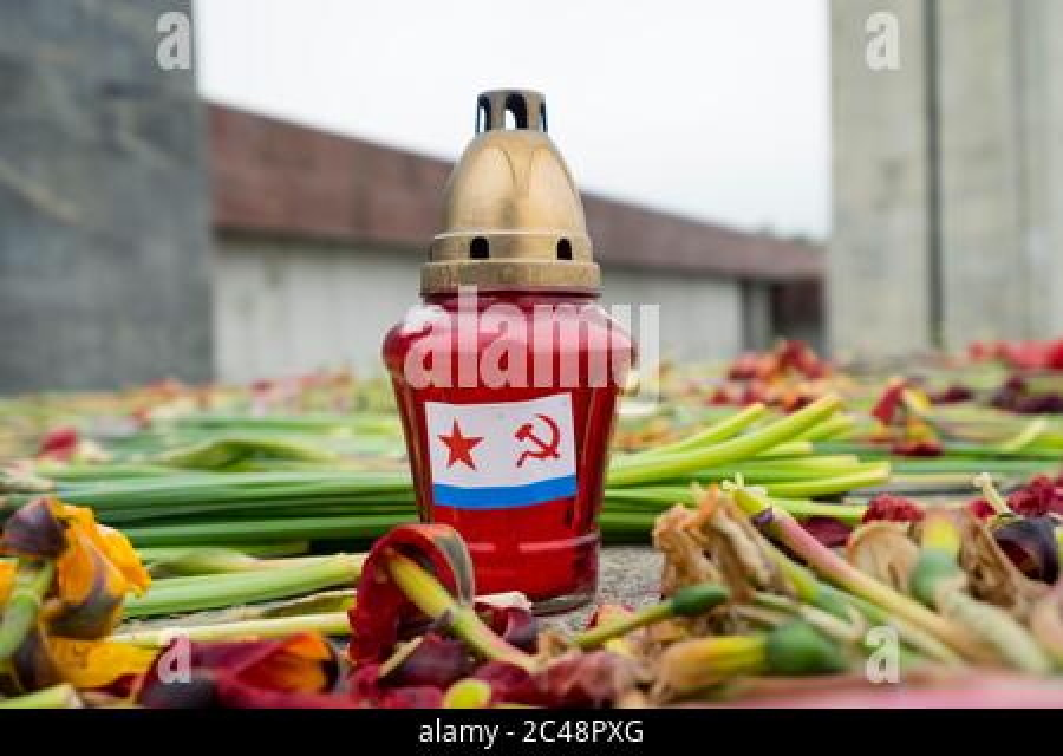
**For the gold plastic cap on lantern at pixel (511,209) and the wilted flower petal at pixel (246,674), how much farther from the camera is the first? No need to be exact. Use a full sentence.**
Along the depth axis, the gold plastic cap on lantern at pixel (511,209) lies beyond the wilted flower petal at pixel (246,674) by 13 cm.

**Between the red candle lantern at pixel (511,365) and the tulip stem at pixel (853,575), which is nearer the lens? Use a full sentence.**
The nearer to the camera, of the tulip stem at pixel (853,575) and the red candle lantern at pixel (511,365), is the tulip stem.

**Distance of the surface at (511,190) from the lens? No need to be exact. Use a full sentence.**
The depth of the surface at (511,190) is 69 cm.

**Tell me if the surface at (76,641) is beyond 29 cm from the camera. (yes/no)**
yes

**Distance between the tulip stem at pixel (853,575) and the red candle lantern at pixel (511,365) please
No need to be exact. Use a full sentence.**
The distance separating the tulip stem at pixel (853,575) and the red candle lantern at pixel (511,365) is roughly 17 cm.

